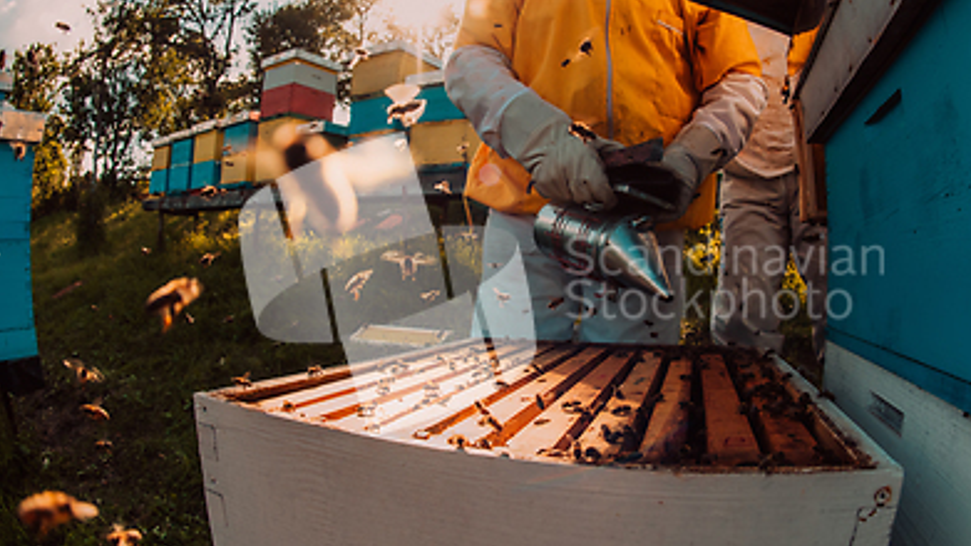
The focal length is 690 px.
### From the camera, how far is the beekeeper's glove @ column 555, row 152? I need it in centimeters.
104.8 cm.

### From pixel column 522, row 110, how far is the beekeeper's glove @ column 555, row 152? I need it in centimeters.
9.8 cm.

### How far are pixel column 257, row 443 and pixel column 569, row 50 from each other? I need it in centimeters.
82.4 cm.

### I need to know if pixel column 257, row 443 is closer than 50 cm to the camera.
No.

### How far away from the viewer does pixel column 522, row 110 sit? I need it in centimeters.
109.0 cm.

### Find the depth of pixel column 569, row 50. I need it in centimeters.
118.5 cm.

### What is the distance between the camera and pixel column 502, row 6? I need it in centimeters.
122.9 cm.

